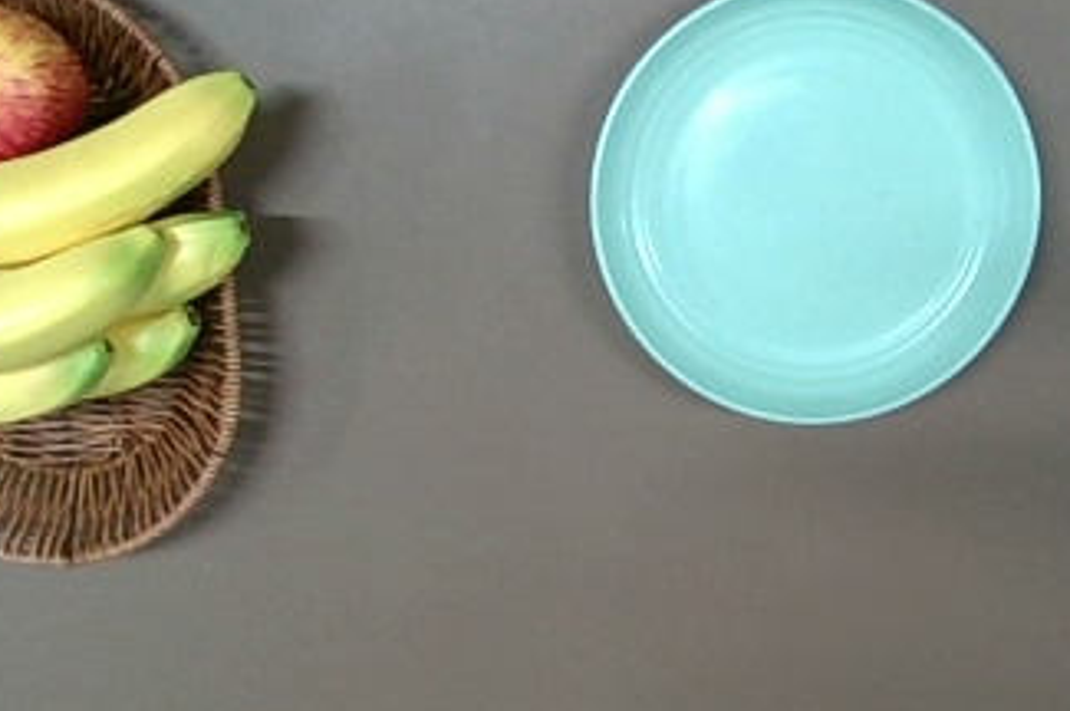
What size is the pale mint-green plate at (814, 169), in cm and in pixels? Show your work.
Real size ≈ 19.7 cm
Edge pixels: (617, 298), (1015, 99)
Size in the image = √((1015 − 617)² + (298 − 99)²) = 445 px
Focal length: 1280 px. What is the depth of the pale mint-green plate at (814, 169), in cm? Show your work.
Depth = focal length × real size / size in the image = 1280 × 19.7 / 445 = 56.7 cm
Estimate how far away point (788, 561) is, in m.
0.62
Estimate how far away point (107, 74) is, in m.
0.58
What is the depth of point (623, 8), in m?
0.58
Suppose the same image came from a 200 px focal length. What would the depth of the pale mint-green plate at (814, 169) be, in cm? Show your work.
Depth = focal length × real size / size in the image = 200 × 19.7 / 445 = 8.9 cm
